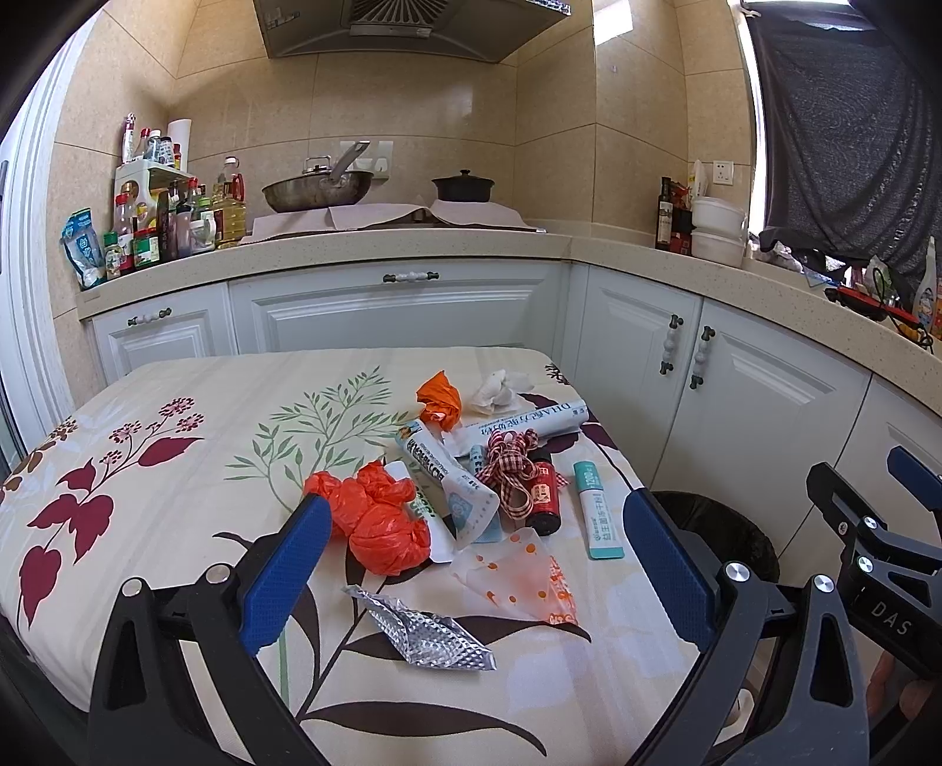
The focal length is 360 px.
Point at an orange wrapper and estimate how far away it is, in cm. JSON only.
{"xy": [437, 399], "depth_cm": 33.2}
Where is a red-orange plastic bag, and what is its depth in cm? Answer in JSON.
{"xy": [376, 519], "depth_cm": 18.0}
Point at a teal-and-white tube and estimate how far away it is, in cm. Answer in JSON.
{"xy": [596, 511], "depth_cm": 23.4}
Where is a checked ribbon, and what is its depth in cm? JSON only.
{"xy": [513, 466], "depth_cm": 23.6}
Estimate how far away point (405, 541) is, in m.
0.181
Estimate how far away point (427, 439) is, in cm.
27.6
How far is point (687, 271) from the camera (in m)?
0.532
